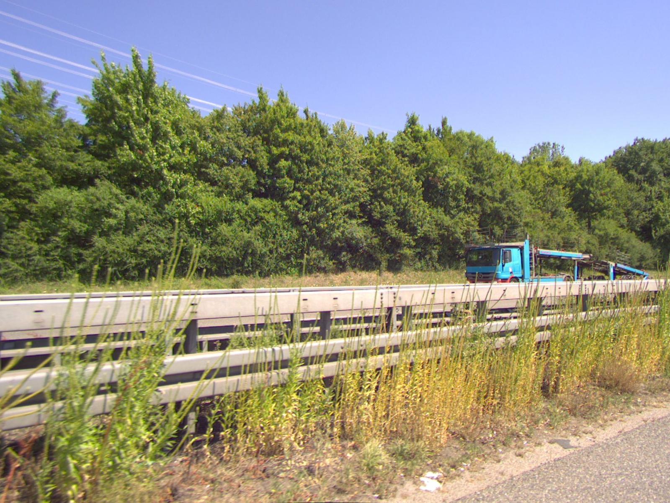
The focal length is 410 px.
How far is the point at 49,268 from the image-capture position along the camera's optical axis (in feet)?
71.5

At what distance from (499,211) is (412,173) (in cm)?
942

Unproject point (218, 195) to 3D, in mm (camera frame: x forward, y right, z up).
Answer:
(26052, -7394, 3360)

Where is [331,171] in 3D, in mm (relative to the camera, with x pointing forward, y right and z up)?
(30148, -240, 5596)

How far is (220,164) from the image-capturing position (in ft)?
95.3

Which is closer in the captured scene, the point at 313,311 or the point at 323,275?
the point at 313,311

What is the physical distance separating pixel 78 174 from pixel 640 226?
74.3 m

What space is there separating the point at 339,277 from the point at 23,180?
19255 mm

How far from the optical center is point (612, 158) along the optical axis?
6131cm

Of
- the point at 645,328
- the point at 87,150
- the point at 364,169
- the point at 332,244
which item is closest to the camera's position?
the point at 645,328

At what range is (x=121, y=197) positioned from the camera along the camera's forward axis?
77.8ft

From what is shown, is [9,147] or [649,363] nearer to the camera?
[649,363]

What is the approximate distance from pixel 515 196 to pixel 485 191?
3673 millimetres

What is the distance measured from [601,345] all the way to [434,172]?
32.7 metres

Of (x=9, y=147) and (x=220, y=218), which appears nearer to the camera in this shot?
(x=9, y=147)

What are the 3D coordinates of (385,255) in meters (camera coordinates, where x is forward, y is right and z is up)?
(33.46, 4.07, -0.30)

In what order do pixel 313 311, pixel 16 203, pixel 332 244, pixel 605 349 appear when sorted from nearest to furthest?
pixel 313 311
pixel 605 349
pixel 16 203
pixel 332 244

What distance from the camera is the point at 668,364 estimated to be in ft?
18.4

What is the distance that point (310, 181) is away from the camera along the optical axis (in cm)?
2966

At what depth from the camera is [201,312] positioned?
3.24m

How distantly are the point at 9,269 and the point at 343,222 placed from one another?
1988 cm

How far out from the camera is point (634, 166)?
61.0 meters

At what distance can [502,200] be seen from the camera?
129ft
